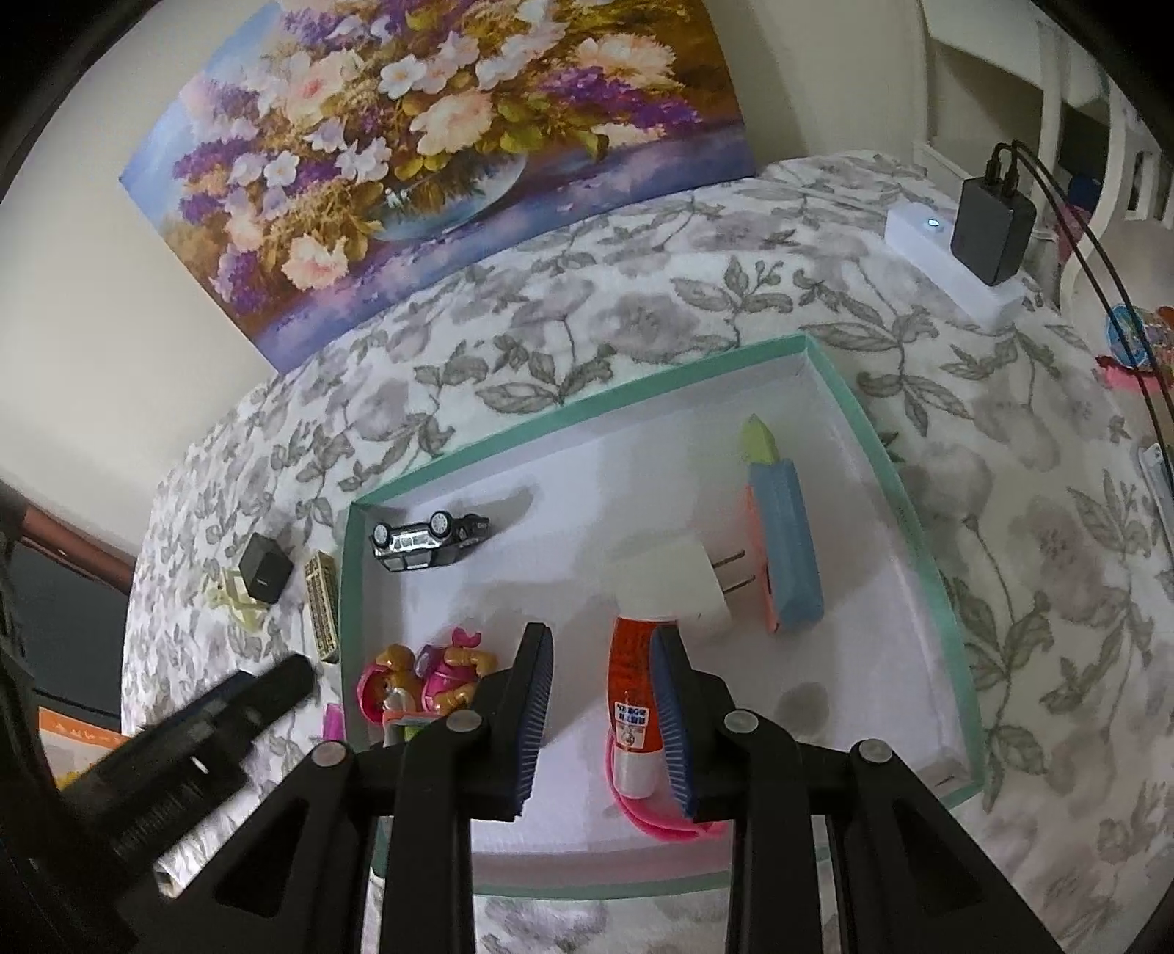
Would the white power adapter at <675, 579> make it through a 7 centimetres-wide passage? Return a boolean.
true
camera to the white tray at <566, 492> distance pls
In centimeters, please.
24.6 centimetres
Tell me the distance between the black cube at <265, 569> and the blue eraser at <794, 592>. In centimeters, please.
36.6 centimetres
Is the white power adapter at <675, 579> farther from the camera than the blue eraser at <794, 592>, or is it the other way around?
the white power adapter
